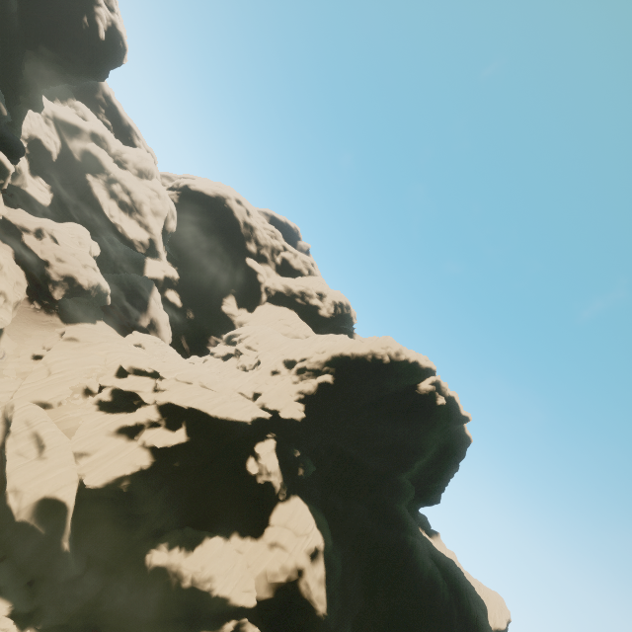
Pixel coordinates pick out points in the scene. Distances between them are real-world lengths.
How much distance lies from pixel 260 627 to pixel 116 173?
87.8 meters

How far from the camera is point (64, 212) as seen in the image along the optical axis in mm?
68438

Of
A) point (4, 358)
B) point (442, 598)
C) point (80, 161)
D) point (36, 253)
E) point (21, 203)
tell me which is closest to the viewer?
point (4, 358)

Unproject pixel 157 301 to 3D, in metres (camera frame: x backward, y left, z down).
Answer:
(-79.75, 40.00, -3.61)

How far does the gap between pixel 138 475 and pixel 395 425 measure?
29445 mm

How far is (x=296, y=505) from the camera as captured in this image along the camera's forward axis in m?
33.8

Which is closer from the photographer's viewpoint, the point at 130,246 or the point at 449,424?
the point at 449,424

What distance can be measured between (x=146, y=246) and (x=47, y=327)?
32.4 meters

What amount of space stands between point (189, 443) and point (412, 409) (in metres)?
26.2

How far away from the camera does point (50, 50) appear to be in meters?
45.7

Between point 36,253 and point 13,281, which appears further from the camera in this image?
point 36,253

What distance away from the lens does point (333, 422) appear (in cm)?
4228

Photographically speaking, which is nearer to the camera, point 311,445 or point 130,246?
point 311,445

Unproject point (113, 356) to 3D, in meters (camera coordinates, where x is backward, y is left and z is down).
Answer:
(-41.66, 26.75, 5.40)

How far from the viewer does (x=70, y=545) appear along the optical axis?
992 inches

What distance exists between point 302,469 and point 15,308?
38.0 meters

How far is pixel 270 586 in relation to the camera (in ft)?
91.1

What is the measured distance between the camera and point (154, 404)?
33656 mm

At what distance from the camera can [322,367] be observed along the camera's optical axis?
42.6 m

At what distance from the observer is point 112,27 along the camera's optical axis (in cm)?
5269

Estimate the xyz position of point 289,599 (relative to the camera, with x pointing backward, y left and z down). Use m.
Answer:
(-28.62, 2.37, 25.72)

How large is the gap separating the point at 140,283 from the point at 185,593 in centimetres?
6800

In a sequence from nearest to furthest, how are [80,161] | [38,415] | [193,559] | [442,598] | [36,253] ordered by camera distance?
[193,559] < [38,415] < [442,598] < [36,253] < [80,161]
